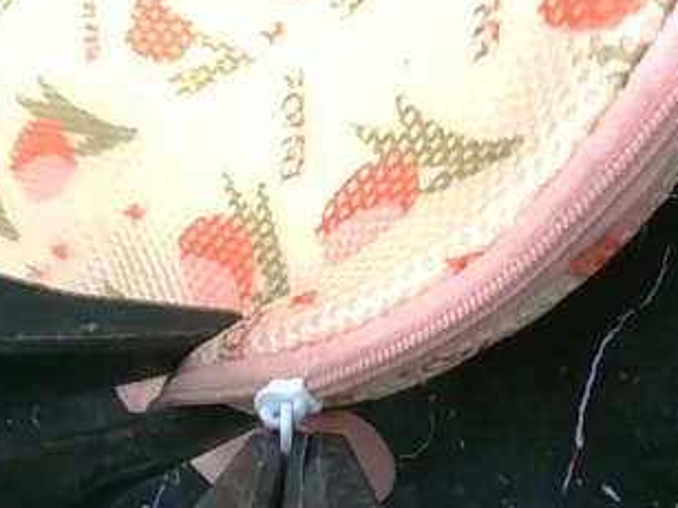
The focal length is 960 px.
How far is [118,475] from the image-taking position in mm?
142

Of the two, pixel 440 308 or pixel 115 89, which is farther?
pixel 115 89

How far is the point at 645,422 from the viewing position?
0.184m

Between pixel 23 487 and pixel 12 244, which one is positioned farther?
pixel 12 244

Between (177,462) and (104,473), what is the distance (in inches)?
0.62

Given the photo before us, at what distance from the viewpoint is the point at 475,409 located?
212 mm

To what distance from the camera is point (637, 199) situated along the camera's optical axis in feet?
0.474

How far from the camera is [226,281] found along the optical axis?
183 millimetres

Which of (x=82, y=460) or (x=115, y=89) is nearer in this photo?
(x=82, y=460)

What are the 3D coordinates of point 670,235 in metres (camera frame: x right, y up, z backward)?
(0.063, 0.003, -0.184)

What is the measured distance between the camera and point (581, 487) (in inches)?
7.55

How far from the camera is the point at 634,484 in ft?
0.605

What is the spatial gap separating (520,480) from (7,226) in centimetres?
12.4

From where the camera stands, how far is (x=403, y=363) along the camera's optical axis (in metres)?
0.151

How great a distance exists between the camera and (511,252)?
0.144m

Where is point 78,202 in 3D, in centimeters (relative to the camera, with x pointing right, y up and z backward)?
(-5.6, 1.1, -20.8)

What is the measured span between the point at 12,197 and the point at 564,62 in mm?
126

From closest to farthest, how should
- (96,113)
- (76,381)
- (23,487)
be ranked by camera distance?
1. (23,487)
2. (76,381)
3. (96,113)

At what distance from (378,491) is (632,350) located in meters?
0.075

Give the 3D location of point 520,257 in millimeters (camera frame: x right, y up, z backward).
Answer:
(27, -1, -144)

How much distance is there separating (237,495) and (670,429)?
103 millimetres

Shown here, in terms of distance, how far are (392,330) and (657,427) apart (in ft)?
0.217

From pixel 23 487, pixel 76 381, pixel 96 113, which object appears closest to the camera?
pixel 23 487
